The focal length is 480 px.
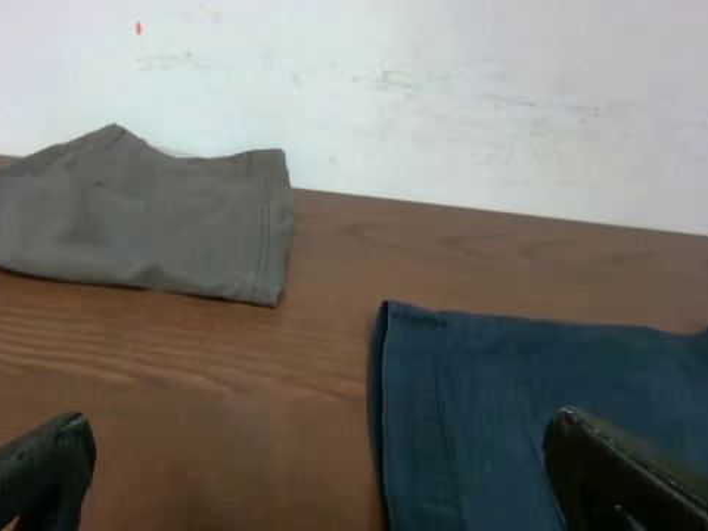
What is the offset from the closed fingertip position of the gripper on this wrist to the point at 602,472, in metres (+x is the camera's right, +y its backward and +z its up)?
(0.047, 0.017, 0.001)

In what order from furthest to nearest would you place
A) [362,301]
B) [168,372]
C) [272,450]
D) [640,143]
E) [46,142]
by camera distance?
[640,143], [46,142], [362,301], [168,372], [272,450]

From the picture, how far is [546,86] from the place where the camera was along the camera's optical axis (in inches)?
21.86

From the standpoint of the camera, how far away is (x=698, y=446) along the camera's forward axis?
333 mm

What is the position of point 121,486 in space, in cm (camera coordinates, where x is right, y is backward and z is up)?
(-12.2, -24.1, -11.6)

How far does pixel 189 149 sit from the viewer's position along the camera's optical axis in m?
0.568

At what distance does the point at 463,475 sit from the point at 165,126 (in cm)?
48.8

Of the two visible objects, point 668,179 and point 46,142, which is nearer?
point 46,142

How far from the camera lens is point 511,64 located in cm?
54.0

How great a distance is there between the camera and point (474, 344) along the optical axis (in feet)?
1.249

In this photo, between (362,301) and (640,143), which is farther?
(640,143)

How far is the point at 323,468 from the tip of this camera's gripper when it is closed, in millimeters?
197

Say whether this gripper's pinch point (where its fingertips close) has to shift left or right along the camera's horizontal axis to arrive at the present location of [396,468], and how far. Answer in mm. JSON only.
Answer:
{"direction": "right", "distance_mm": 31}

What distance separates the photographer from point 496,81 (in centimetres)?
54.9

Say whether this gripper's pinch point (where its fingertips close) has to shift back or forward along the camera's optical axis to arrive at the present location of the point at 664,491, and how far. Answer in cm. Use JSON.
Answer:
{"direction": "back", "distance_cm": 2.8}

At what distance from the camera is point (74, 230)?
37.6 centimetres

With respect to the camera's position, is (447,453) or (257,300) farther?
(257,300)

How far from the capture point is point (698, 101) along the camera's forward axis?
576 mm

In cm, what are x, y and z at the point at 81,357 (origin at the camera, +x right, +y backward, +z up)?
(-18.4, -30.9, -6.2)

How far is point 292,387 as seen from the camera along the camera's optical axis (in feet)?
1.056

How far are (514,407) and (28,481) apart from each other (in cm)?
30.8

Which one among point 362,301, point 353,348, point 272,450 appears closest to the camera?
point 272,450

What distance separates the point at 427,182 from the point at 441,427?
0.371 m

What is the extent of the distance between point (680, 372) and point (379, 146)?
0.372 m

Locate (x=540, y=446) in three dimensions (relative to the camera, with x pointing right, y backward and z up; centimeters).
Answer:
(11.6, -30.7, -11.3)

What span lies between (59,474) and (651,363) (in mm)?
422

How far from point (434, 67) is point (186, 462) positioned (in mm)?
466
